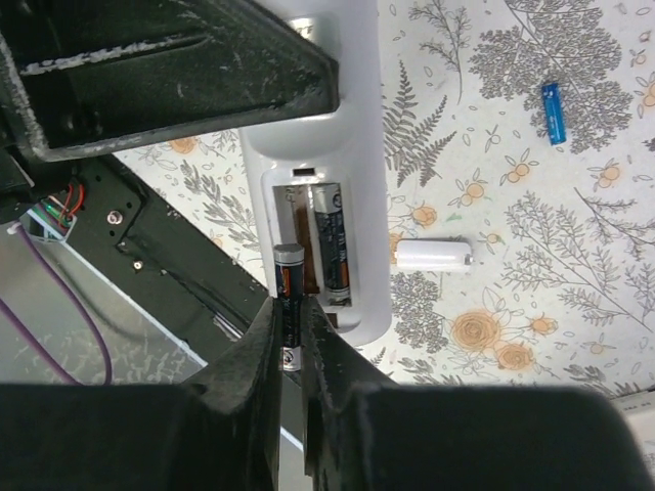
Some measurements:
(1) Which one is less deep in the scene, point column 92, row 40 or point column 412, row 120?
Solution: point column 92, row 40
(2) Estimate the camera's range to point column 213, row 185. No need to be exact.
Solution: 16 in
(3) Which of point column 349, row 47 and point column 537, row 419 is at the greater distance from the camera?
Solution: point column 349, row 47
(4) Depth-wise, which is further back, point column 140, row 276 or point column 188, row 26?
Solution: point column 140, row 276
